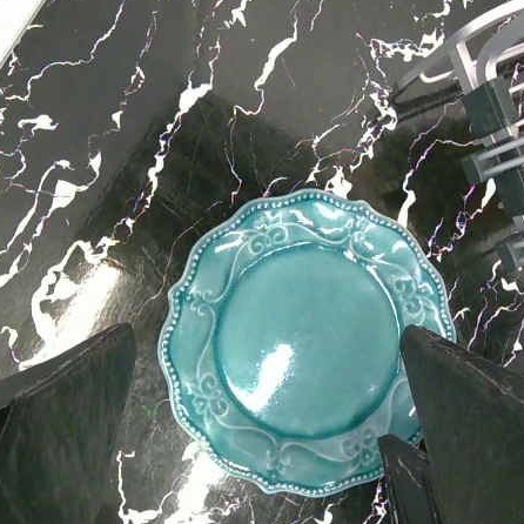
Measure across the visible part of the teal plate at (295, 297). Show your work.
Physical size ≈ 19.8 cm
Edge pixels: (255, 481), (350, 202)
Size in the image = √((350 − 255)² + (481 − 202)²) = 295 px
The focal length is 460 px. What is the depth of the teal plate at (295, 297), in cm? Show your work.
Depth = focal length × physical size ÷ size in the image = 460 × 19.8 ÷ 295 = 30.9 cm
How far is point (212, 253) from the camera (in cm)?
29.8
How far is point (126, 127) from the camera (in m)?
0.309
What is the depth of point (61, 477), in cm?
9.5
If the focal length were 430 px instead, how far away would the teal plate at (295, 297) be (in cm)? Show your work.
Depth = focal length × physical size ÷ size in the image = 430 × 19.8 ÷ 295 = 28.9 cm
